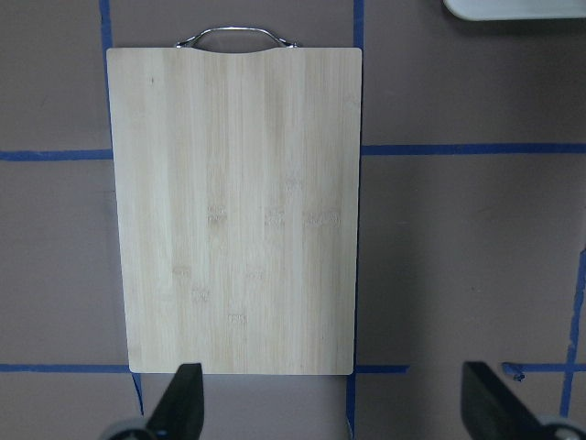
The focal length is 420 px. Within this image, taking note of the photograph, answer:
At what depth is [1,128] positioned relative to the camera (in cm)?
41.9

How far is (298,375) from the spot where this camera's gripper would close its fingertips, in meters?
0.326

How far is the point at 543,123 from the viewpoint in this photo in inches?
16.02

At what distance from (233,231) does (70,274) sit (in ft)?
0.598

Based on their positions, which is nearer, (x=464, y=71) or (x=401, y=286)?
(x=464, y=71)

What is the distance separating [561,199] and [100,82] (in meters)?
0.467

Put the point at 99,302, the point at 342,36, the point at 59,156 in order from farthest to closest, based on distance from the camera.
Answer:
1. the point at 99,302
2. the point at 59,156
3. the point at 342,36

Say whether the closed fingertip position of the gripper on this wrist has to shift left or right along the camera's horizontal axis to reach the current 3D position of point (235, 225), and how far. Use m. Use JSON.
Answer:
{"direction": "left", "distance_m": 0.073}

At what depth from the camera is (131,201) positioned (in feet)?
1.385

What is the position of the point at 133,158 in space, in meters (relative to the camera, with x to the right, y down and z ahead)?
(-0.160, -0.060, 0.414)

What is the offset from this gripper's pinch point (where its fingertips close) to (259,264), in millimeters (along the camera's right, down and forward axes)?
(-50, -12, 272)

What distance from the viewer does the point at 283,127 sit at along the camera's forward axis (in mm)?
407

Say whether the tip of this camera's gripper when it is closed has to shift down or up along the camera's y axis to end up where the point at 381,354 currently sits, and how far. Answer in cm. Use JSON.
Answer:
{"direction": "down", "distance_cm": 8.8}

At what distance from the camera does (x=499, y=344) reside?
455 mm

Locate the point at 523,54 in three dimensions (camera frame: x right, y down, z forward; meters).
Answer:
(0.212, -0.154, 0.396)

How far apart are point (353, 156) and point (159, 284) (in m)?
0.237

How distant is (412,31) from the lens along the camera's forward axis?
1.294ft

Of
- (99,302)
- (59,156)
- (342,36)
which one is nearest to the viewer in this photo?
(342,36)

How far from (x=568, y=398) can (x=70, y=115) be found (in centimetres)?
60.5

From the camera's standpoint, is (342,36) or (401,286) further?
(401,286)

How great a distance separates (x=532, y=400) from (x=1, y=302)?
59.1cm

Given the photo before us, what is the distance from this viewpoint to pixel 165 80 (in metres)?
0.400

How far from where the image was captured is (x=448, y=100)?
40.6cm

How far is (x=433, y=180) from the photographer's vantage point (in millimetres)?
421

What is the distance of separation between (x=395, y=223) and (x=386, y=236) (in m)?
0.016

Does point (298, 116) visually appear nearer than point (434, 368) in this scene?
Yes

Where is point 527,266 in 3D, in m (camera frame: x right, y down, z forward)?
(0.238, 0.049, 0.437)
